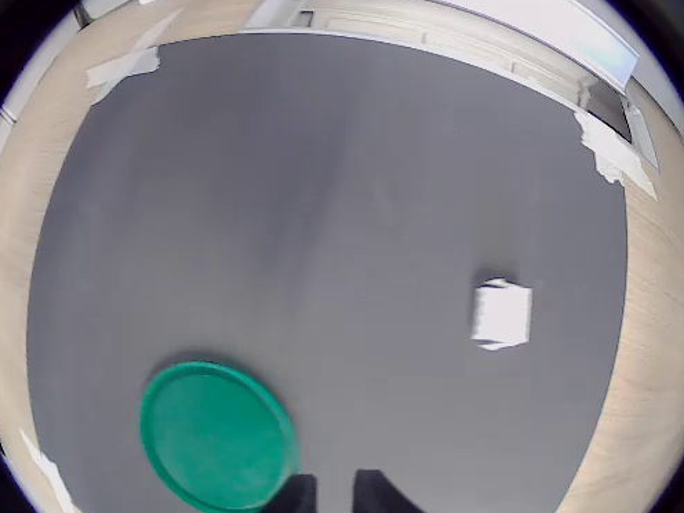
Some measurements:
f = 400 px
1. The point at 261,257 is how far from the camera? Measure in cm.
17.3
2. So how far is the point at 261,257 from the point at 218,64? Measure in cm.
13.2
3. In terms of distance to the camera, which is greater: the point at 410,446 or the point at 214,146?
point at 214,146
4. Distance, the point at 410,446 to the point at 230,224? Measure in cm.
13.1
5. If I'm looking through this camera, how far away is the point at 215,76? Measure in cm.
19.5
